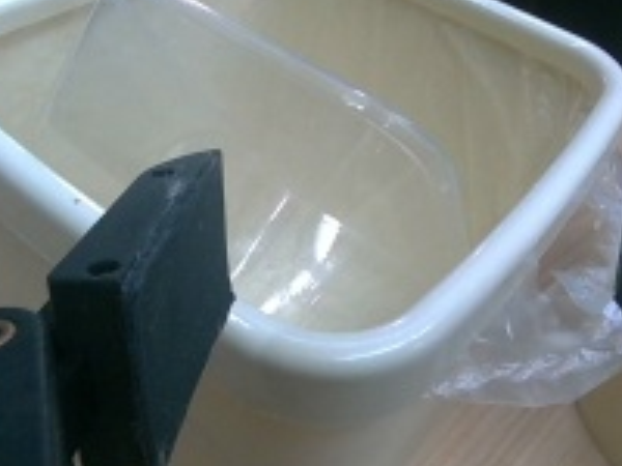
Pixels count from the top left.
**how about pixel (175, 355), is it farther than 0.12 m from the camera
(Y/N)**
N.

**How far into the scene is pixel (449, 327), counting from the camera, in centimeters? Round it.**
13 cm.

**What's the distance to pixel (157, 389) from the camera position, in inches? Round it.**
3 in.

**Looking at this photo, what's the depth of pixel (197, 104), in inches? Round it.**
7 in.

